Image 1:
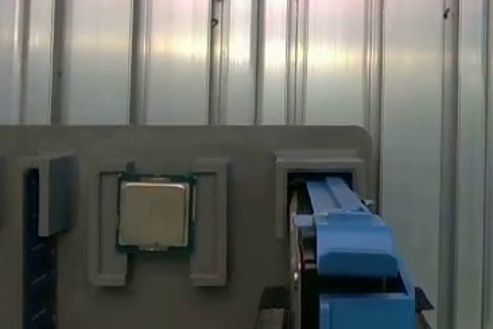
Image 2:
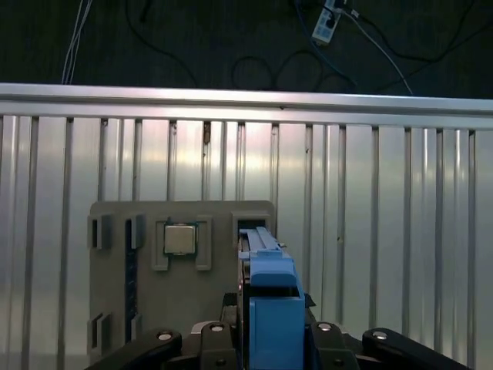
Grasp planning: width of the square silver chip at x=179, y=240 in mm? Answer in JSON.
{"answer_mm": 34}

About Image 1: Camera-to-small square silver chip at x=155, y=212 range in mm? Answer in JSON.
{"answer_mm": 249}

